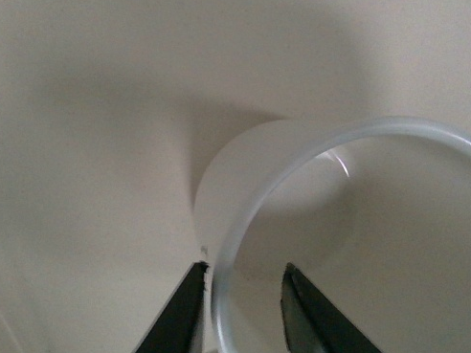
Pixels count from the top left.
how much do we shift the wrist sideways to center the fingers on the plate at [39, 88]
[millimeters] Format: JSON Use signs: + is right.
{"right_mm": -79}
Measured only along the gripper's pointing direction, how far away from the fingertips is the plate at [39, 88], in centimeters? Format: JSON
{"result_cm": 8.4}
